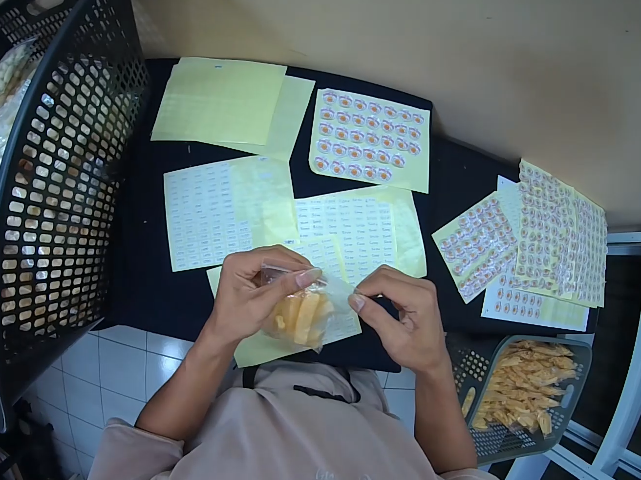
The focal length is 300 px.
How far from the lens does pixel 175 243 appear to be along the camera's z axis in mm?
438

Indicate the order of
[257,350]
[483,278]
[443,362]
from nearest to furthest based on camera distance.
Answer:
[443,362], [257,350], [483,278]

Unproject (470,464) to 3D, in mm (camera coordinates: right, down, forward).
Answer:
(208, 298, 283)

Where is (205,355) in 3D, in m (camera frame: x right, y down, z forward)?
(-0.119, 0.118, 0.280)

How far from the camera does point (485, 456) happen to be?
2.388 ft

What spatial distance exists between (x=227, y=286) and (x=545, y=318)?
2.531 ft

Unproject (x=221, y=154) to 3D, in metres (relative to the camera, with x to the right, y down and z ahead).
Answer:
(-0.159, -0.143, 0.460)

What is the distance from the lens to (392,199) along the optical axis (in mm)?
488

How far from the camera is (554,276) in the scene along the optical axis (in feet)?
1.96

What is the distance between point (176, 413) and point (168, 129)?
17.59 inches

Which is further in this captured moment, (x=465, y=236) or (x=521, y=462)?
(x=521, y=462)

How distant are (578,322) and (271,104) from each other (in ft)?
3.21

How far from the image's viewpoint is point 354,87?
1.611ft

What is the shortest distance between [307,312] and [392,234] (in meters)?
0.24

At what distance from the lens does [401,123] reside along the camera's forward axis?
0.50 meters

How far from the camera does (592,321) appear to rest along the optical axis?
2.024 ft

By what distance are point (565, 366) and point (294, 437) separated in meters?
1.08

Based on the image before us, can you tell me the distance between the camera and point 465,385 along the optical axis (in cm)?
69.2

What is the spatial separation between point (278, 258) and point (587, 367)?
1.14m

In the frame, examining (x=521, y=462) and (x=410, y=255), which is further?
(x=521, y=462)

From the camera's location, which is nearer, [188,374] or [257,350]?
[188,374]

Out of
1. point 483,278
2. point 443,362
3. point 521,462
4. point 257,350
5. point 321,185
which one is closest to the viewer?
point 443,362

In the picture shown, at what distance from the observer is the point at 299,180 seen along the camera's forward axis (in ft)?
1.54
